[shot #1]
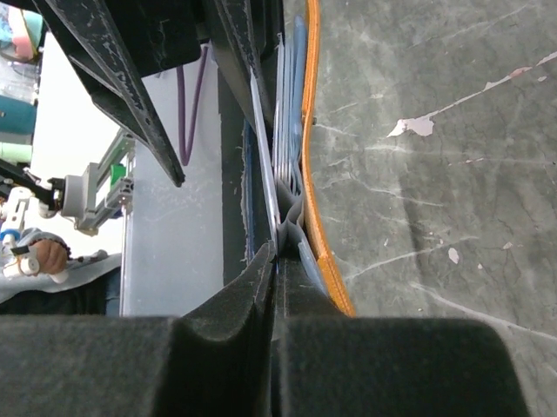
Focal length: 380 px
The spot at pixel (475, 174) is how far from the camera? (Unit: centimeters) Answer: Looks like 19.6 centimetres.
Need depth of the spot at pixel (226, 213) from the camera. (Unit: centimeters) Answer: About 41.3 centimetres from the camera.
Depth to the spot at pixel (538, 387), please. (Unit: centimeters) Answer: Roughly 16.3 centimetres.
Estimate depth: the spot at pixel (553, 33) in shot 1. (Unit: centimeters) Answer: 17.1 centimetres.
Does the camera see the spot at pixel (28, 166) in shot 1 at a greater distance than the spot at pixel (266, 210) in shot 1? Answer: yes
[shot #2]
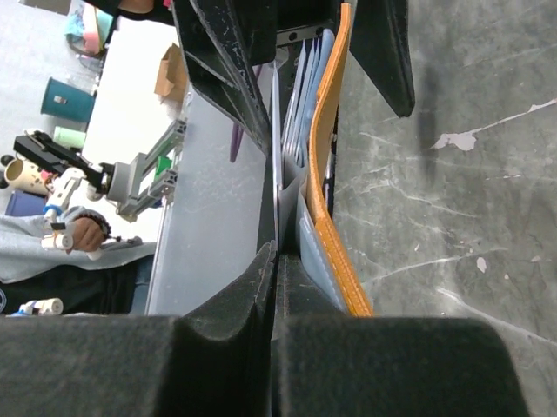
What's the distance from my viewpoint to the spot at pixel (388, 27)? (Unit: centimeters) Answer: Estimated at 21.0 centimetres.
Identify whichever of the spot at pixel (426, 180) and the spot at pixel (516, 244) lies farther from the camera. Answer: The spot at pixel (426, 180), by depth.
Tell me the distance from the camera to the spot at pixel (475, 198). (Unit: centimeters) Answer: Close to 22.2 centimetres.
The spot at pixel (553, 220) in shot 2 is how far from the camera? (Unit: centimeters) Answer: Roughly 18.3 centimetres.
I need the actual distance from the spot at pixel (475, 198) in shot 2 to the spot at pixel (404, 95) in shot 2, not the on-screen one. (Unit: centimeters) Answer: About 7.5 centimetres, straight-line.
